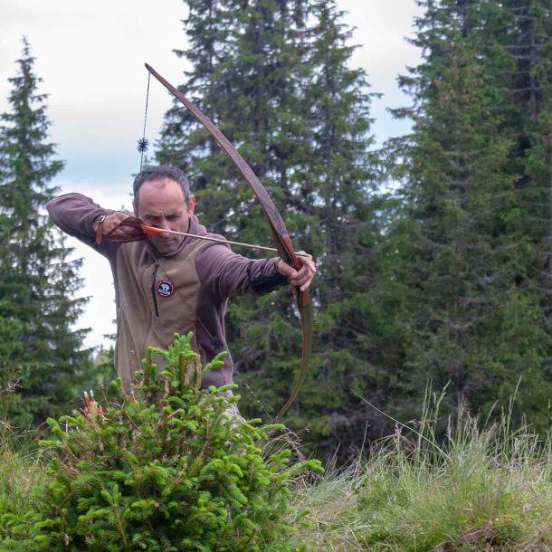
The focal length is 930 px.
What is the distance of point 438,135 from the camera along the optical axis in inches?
1026

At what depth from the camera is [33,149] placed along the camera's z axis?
2902 centimetres

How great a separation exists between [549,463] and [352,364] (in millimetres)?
20883

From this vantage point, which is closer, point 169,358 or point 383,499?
point 169,358

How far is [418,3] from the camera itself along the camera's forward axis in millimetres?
31969

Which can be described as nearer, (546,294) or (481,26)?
(546,294)

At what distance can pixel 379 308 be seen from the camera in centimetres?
2667

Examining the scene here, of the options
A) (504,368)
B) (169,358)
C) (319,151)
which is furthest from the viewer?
(319,151)

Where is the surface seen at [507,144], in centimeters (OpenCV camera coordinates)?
(638, -364, 2581)

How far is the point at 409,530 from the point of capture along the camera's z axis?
13.0 feet

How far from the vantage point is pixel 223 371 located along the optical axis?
144 inches

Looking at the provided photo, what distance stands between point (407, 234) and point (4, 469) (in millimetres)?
21827

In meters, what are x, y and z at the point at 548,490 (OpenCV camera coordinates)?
(1.23, 0.96, 4.20)

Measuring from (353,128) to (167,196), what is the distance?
83.3 ft

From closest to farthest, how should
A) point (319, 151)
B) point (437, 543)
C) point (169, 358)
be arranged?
point (169, 358) → point (437, 543) → point (319, 151)

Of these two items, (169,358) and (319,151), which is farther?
(319,151)

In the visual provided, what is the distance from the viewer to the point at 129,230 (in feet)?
12.6

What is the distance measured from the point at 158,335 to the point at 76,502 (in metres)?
1.04

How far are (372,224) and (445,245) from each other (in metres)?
4.15

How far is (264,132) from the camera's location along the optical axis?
28.4 meters

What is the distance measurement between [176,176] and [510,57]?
1065 inches

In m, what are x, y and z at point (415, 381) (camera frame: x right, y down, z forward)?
(3.49, 2.63, 23.33)

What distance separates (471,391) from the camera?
23281mm
